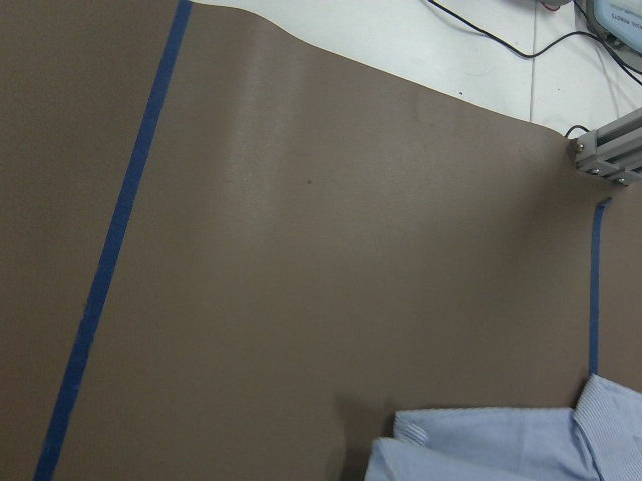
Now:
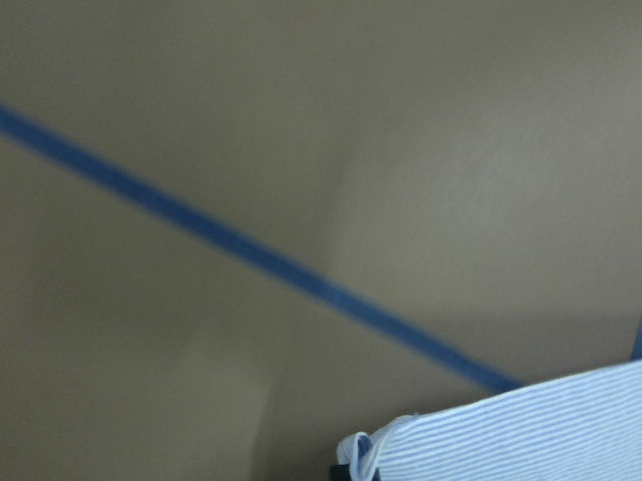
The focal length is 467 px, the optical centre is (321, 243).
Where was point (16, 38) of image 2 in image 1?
out of view
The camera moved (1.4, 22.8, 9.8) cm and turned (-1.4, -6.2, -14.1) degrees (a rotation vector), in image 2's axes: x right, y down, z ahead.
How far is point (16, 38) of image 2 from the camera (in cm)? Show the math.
In image 1: out of view, so can't triangulate
Estimated depth ≈ 18.8 cm
